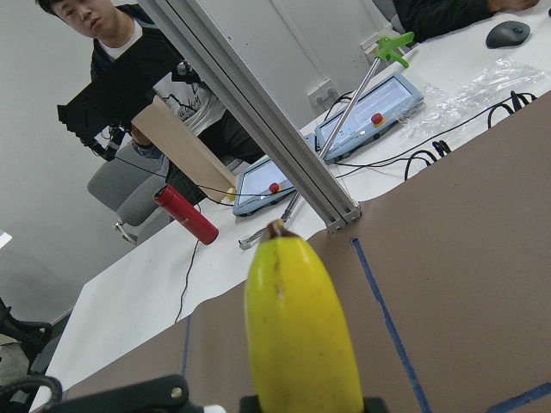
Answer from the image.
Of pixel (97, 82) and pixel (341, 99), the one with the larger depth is pixel (341, 99).
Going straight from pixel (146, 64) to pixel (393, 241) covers 88.8 cm.
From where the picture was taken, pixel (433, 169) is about 69.1 cm away.
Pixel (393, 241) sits 63.8 cm from the camera.
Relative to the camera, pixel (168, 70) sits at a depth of 116.2 cm.
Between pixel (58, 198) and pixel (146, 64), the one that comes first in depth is pixel (146, 64).
